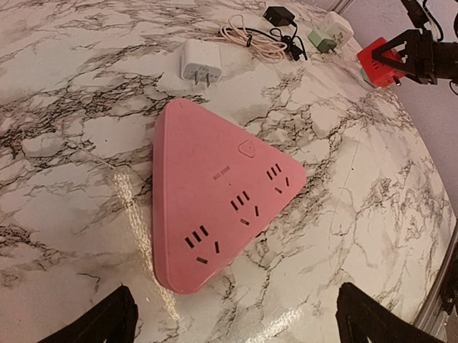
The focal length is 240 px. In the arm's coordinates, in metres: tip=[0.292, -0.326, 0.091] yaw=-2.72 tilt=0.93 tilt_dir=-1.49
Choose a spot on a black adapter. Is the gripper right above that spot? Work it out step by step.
Black adapter: pixel (279, 16)
Where the gripper would land: (200, 294)
Error right in the picture ~ 0.119 m
Error up in the picture ~ 0.416 m
Picture right, in the arm's axes = (cos(yaw), sin(yaw)) = (cos(-2.72), sin(-2.72)) = (-0.912, -0.409)
Picture up, in the arm's axes = (-sin(yaw), cos(yaw)) = (0.409, -0.912)
Move = error right * picture right + error up * picture up = 0.119 * (-0.912, -0.409) + 0.416 * (0.409, -0.912) = (0.062, -0.428) m
Target = tip + move = (0.292, -0.326) + (0.062, -0.428) = (0.354, -0.754) m
Distance to move = sqrt(0.062**2 + (-0.428)**2) = 0.432 m
Lined up (within 0.02 m)? 0.432 >= 0.02, so no
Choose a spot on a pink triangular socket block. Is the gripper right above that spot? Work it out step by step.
Pink triangular socket block: pixel (223, 182)
Where the gripper would land: (200, 294)
Error right in the picture ~ 0.012 m
Error up in the picture ~ 0.076 m
Picture right, in the arm's axes = (cos(yaw), sin(yaw)) = (cos(-2.72), sin(-2.72)) = (-0.912, -0.409)
Picture up, in the arm's axes = (-sin(yaw), cos(yaw)) = (0.409, -0.912)
Move = error right * picture right + error up * picture up = 0.012 * (-0.912, -0.409) + 0.076 * (0.409, -0.912) = (0.020, -0.074) m
Target = tip + move = (0.292, -0.326) + (0.020, -0.074) = (0.312, -0.400) m
Distance to move = sqrt(0.020**2 + (-0.074)**2) = 0.077 m
Lined up (within 0.02 m)? 0.077 >= 0.02, so no
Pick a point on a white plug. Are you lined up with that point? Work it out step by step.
White plug: pixel (201, 55)
Where the gripper would land: (200, 294)
Error right in the picture ~ -0.010 m
Error up in the picture ~ 0.219 m
Picture right, in the arm's axes = (cos(yaw), sin(yaw)) = (cos(-2.72), sin(-2.72)) = (-0.912, -0.409)
Picture up, in the arm's axes = (-sin(yaw), cos(yaw)) = (0.409, -0.912)
Move = error right * picture right + error up * picture up = -0.010 * (-0.912, -0.409) + 0.219 * (0.409, -0.912) = (0.099, -0.196) m
Target = tip + move = (0.292, -0.326) + (0.099, -0.196) = (0.391, -0.522) m
Distance to move = sqrt(0.099**2 + (-0.196)**2) = 0.220 m
Lined up (within 0.02 m)? 0.220 >= 0.02, so no
